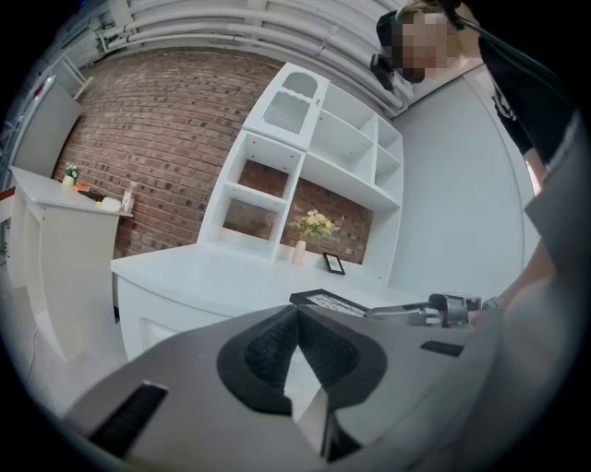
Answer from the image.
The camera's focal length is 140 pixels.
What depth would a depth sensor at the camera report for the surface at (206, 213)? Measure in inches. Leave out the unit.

17.7

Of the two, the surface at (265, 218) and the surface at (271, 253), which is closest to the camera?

surface at (271, 253)

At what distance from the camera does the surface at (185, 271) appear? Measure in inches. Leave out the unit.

8.1

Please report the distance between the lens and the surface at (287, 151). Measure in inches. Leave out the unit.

21.9

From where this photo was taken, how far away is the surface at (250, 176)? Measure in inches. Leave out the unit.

30.2

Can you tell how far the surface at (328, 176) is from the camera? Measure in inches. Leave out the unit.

27.8

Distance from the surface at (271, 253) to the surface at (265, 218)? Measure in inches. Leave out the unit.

13.0

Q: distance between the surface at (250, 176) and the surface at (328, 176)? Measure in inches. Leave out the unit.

17.5

